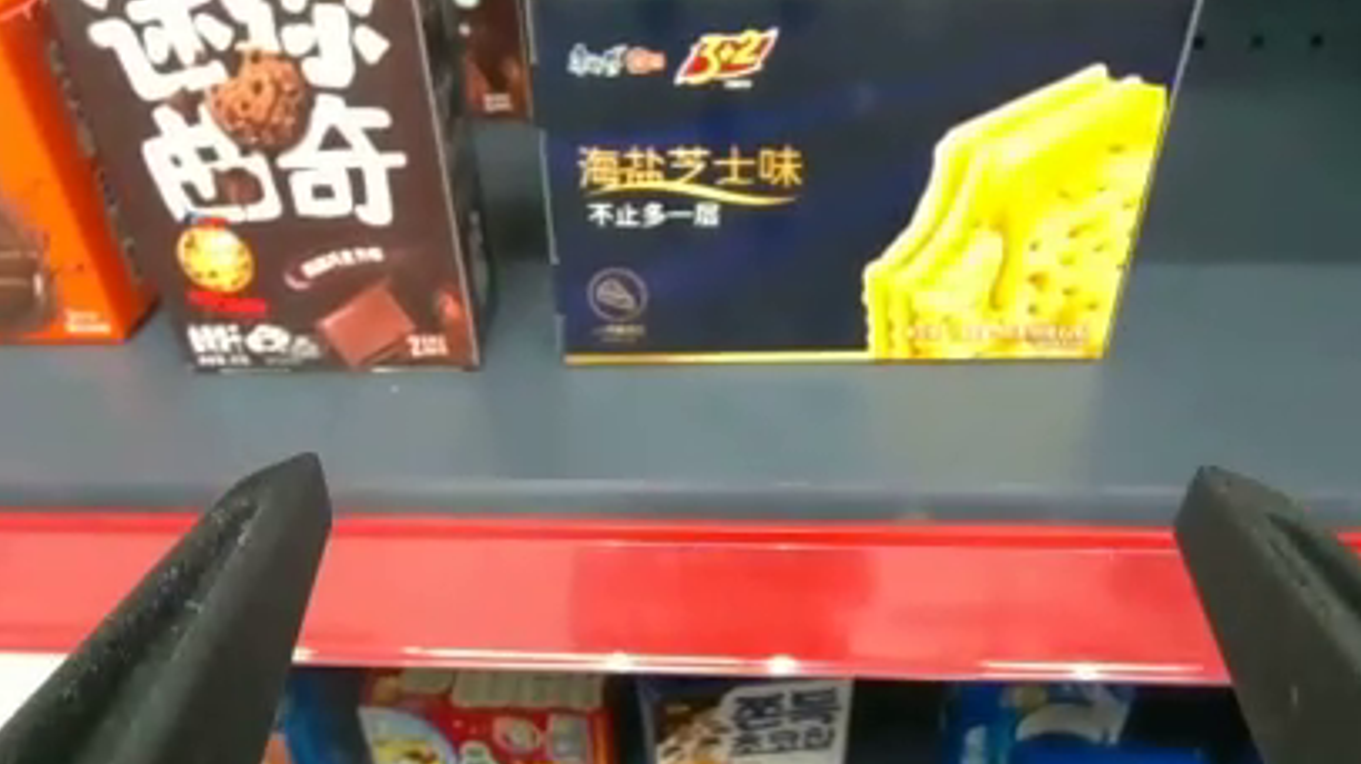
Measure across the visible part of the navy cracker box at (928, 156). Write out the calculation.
Real size ~ 16.1 cm
Opposite edges: (542, 160), (1158, 154)
Size in pixels = sqrt((1158 - 542)**2 + (160 - 154)**2) = 616 px
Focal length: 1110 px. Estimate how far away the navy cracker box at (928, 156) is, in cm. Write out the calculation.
Depth = focal length * real size / size in pixels = 1110 * 16.1 / 616 = 29.0 cm
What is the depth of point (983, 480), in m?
0.290
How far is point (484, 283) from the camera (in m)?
0.333
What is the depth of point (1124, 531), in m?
0.284
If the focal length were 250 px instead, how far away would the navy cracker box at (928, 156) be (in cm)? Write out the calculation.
Depth = focal length * real size / size in pixels = 250 * 16.1 / 616 = 6.5 cm
